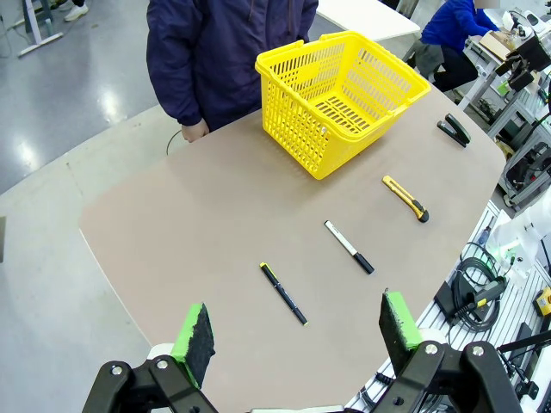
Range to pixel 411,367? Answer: roughly 0.082 meters
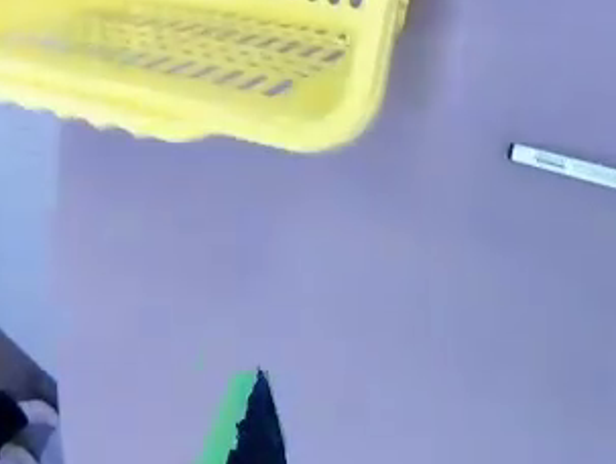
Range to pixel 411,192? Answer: roughly 0.450 meters
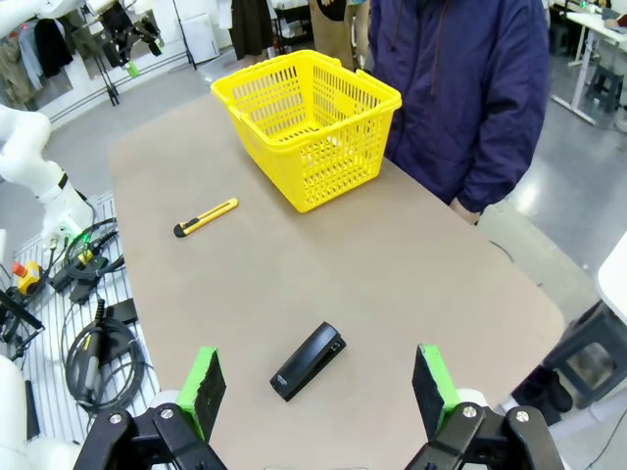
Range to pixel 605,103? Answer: roughly 2.336 meters
